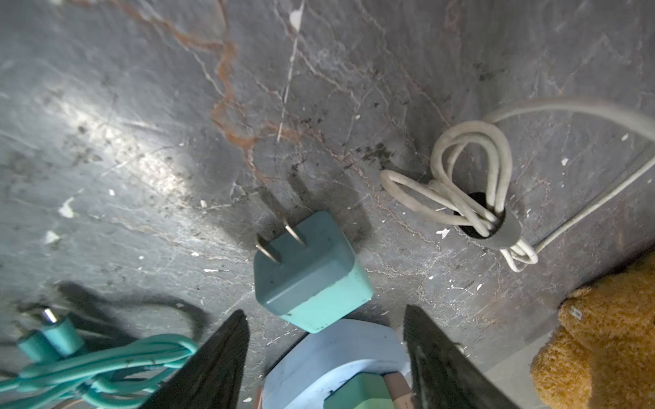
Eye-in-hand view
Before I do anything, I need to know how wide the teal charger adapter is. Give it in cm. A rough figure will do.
4 cm
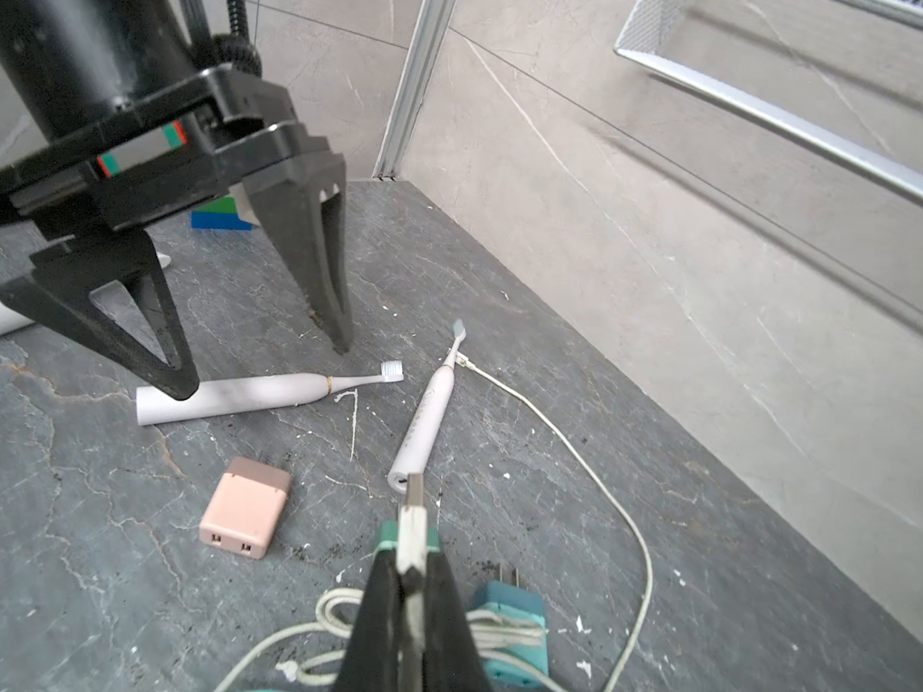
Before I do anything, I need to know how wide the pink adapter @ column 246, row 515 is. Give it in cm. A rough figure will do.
4 cm
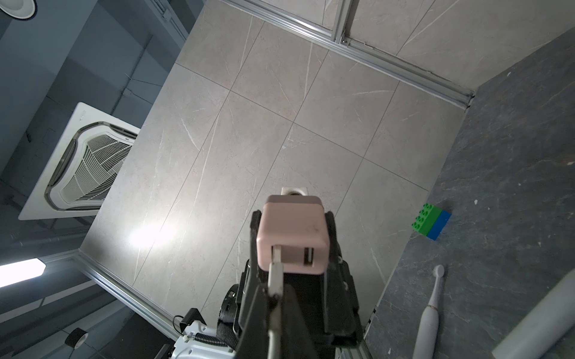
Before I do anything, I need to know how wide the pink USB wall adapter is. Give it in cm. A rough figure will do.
4 cm
